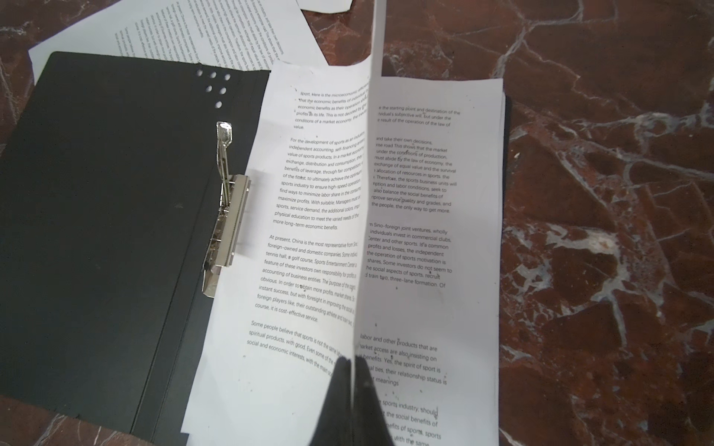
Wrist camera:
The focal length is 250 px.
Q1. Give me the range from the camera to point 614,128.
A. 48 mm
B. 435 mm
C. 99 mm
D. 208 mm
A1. D

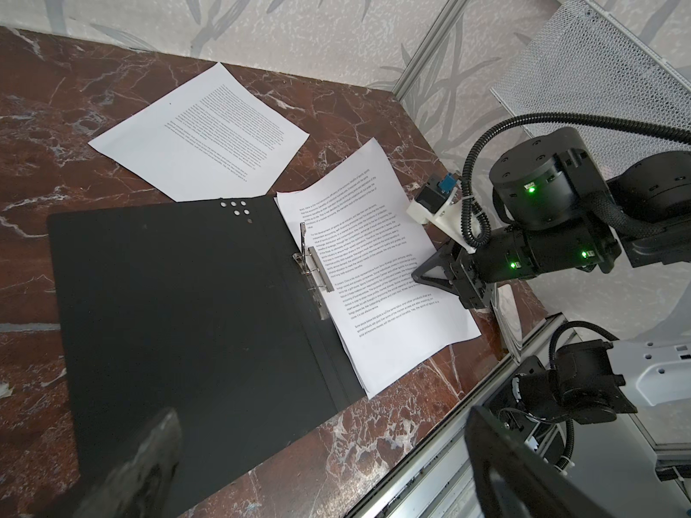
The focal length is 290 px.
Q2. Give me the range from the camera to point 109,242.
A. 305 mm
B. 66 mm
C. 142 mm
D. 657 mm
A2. A

